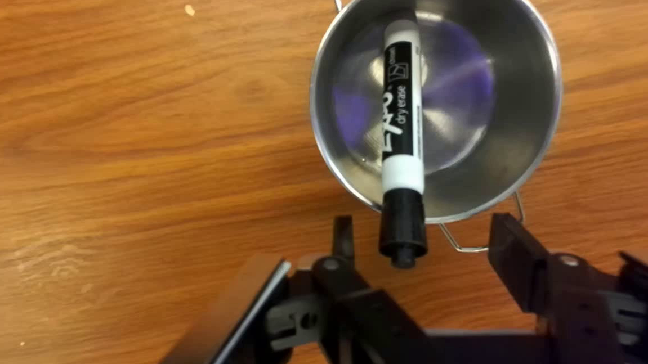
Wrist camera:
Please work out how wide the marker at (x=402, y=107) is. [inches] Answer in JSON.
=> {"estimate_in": 0.6}
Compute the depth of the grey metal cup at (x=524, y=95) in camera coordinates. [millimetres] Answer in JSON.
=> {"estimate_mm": 176}
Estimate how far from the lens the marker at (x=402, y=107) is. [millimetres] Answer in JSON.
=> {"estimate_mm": 168}
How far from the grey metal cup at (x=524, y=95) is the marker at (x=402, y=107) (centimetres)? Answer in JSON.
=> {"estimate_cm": 5.4}
